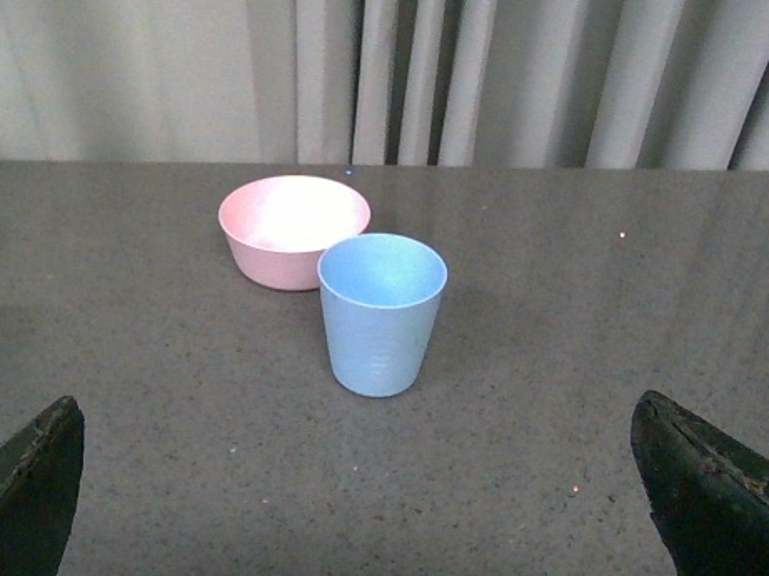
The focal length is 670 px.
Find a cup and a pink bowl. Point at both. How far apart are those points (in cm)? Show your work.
Cup: at (379, 279), depth ~ 43.6 cm
Pink bowl: at (279, 221), depth ~ 57.6 cm
Offset in the image plane ~ 8.4 cm
Depth offset = 57.6 - 43.6 = 14.0 cm
Straight-line distance = sqrt(offset in the image plane**2 + depth offset**2) = sqrt(8.4**2 + 14.0**2) = 16.3 cm
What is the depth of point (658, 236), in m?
0.580
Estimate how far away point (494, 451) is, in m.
0.380
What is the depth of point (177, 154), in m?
0.717
